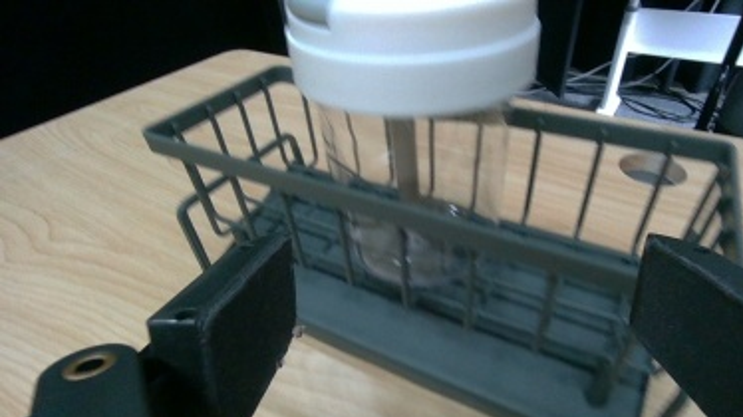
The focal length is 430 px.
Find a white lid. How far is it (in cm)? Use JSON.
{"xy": [398, 58], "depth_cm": 11.4}
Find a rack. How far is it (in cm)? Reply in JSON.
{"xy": [513, 338], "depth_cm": 19.5}
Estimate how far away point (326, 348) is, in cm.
22.1
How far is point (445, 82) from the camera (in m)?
0.118
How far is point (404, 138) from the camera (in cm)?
13.2
